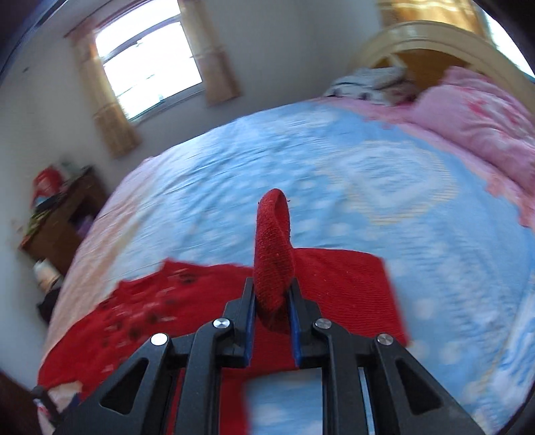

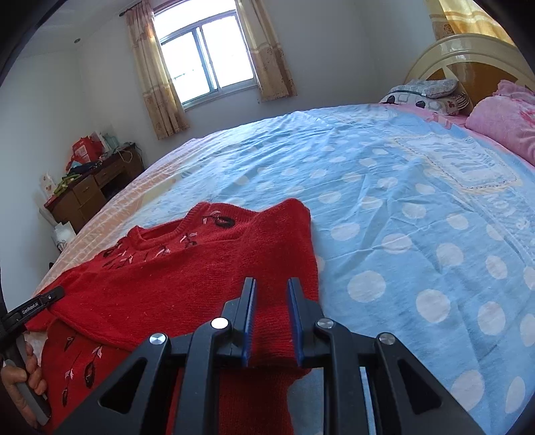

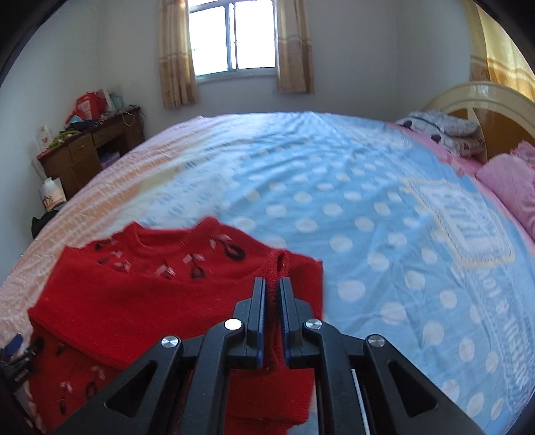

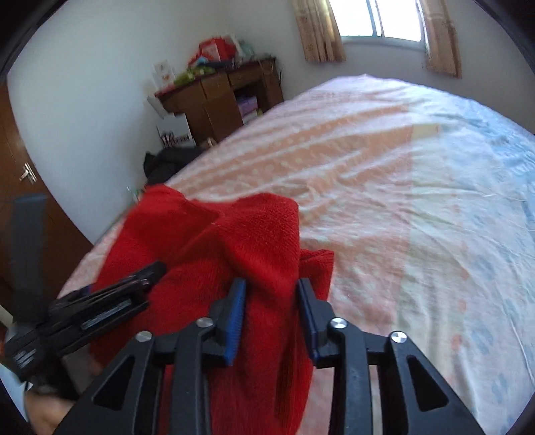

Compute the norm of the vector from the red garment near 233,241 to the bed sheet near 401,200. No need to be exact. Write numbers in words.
Eighteen centimetres
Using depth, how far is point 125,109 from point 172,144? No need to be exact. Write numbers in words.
Fifty-one centimetres
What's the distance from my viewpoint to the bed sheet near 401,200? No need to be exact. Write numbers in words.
Nineteen centimetres
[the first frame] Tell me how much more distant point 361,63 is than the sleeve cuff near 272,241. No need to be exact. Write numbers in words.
Ninety centimetres
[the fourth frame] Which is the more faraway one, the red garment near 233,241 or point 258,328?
The red garment near 233,241
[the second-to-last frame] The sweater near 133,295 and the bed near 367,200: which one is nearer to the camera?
The sweater
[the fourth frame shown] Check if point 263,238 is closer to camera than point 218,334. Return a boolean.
False
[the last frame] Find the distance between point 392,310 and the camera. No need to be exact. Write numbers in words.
Twelve centimetres
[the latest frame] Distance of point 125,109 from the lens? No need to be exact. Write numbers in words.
One hundred nine centimetres
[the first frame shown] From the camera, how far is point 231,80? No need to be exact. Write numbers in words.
One hundred forty-seven centimetres
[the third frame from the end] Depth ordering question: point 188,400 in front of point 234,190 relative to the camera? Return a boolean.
True
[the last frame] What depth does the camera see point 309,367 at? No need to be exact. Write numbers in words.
Nine centimetres
